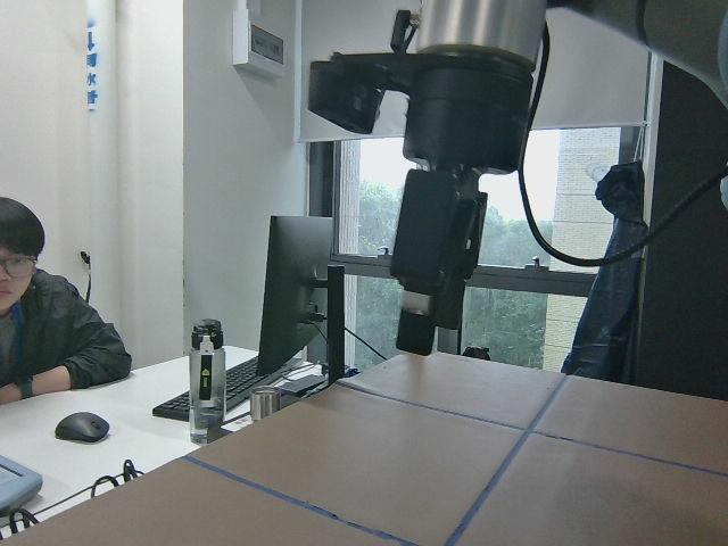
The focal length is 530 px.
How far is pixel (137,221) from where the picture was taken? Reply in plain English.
Pixel (137,221) sits about 2423 mm away.

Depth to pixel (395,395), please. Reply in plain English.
Pixel (395,395) sits about 1051 mm away.

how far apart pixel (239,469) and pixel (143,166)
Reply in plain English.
About 1996 mm, straight-line.

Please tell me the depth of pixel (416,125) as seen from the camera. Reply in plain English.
344 mm or so.

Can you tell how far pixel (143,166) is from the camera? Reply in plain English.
The depth is 2378 mm.

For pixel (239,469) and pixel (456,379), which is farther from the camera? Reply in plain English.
That's pixel (456,379).

